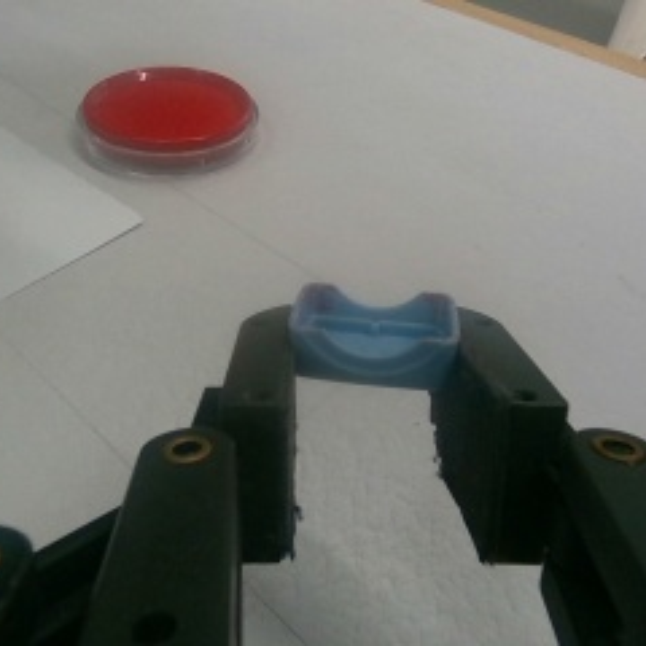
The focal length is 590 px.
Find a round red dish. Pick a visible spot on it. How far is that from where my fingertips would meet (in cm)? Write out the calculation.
Where the fingertips would meet: at (360, 356), depth ≈ 11.2 cm
Round red dish: at (165, 114), depth ≈ 26.0 cm
Ahead = object depth - fingertip depth = 26.0 - 11.2 = 14.8 cm
Right of the fingertips ≈ -7.5 cm
Down from the fingertips ≈ -9.9 cm
Total distance = sqrt(ahead^2 + right^2 + down^2) = sqrt(14.8^2 + (-7.5)^2 + (-9.9)^2) = 19.3 cm
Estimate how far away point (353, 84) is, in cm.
32.8
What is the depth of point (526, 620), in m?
0.133
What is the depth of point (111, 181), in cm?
24.3
